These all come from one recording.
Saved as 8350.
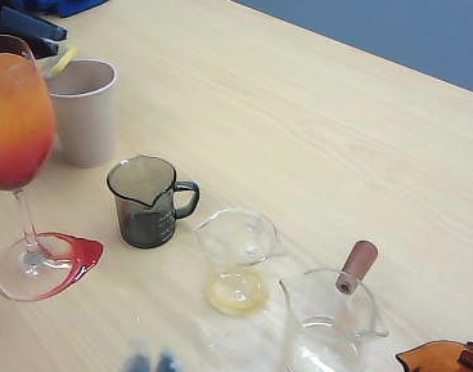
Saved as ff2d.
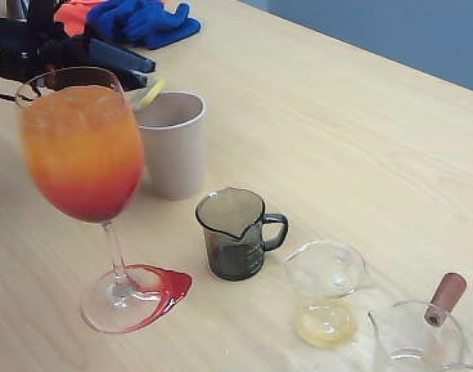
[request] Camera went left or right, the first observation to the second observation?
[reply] Left.
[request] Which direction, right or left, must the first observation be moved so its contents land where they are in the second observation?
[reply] Right.
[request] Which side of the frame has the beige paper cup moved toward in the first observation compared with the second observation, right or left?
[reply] Left.
